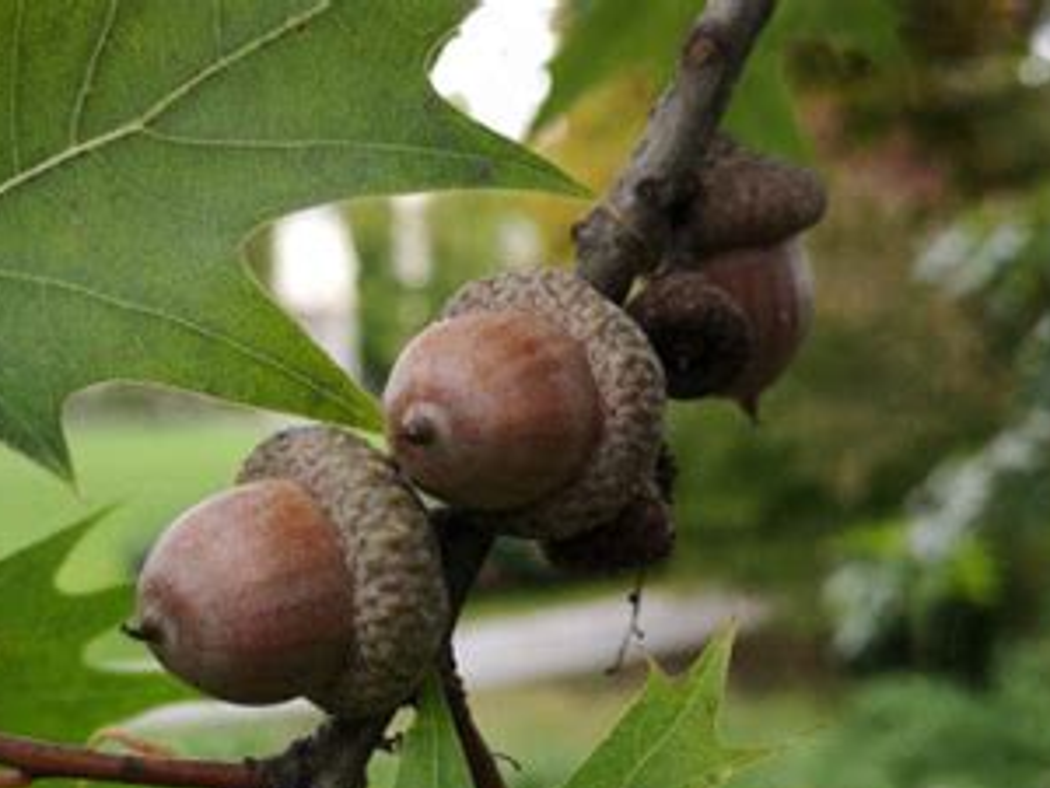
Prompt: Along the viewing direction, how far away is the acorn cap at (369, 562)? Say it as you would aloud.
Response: Ten inches.

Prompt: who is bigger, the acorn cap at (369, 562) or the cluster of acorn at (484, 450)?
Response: The cluster of acorn.

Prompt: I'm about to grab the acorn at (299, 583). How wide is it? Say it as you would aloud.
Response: One inch.

